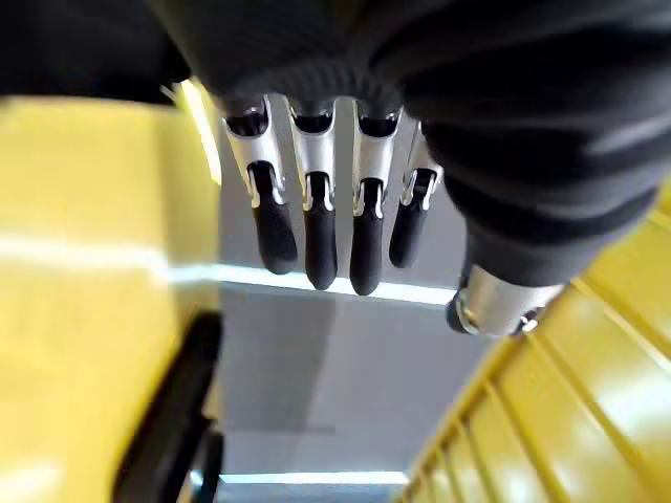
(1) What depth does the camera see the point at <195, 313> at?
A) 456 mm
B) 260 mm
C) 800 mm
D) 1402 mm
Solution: A)
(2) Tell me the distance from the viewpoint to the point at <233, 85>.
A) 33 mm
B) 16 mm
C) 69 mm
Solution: C)
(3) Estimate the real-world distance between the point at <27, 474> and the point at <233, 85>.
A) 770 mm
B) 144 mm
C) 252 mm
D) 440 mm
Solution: C)
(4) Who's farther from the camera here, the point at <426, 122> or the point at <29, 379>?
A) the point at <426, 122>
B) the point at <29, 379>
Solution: B)
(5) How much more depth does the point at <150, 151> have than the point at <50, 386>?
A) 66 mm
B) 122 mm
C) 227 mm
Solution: A)
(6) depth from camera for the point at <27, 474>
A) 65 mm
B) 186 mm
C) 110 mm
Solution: B)
